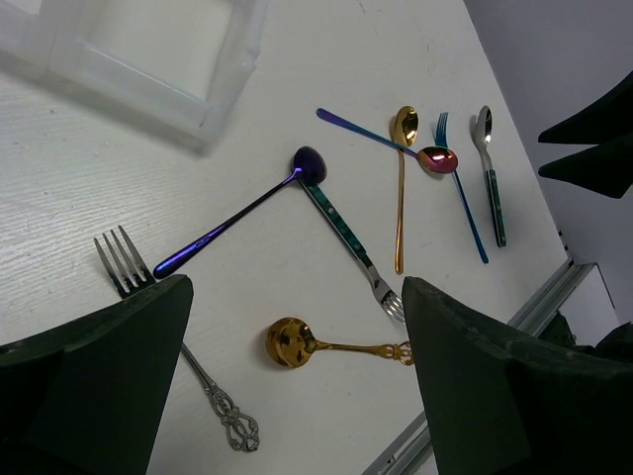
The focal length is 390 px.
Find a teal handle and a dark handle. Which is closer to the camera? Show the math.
Teal handle: pixel (313, 190), depth ≈ 38.5 cm
Dark handle: pixel (491, 175), depth ≈ 57.6 cm
Depths: 38.5 < 57.6
Closer to the camera: teal handle
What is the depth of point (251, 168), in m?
0.360
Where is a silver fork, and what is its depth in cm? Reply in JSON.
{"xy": [135, 277], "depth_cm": 28.4}
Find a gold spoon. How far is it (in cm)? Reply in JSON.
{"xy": [291, 341], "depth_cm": 31.9}
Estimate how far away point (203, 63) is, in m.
0.354
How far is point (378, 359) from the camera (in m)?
0.398
